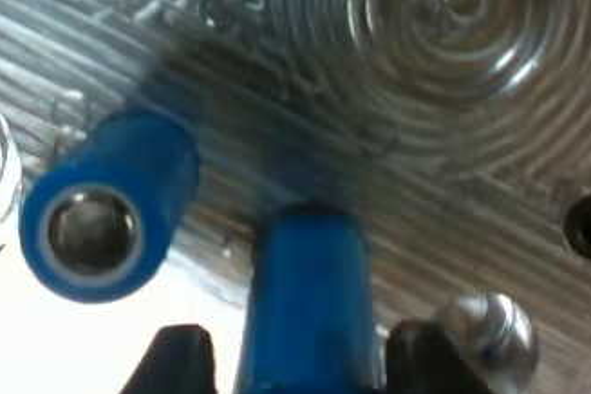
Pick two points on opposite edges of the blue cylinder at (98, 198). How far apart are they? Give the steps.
Real size ≈ 1.7 cm
Edges: (48, 173), (172, 235)
Size in the image = √((172 − 48)² + (235 − 173)²) = 139 px
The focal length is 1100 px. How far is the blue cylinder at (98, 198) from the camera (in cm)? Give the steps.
Distance = focal length × real size / size in the image = 1100 × 1.7 / 139 = 13.5 cm
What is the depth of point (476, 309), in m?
0.176
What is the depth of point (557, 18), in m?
0.170
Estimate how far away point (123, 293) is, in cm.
13.0
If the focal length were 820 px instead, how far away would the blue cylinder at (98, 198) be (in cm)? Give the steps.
Distance = focal length × real size / size in the image = 820 × 1.7 / 139 = 10.0 cm
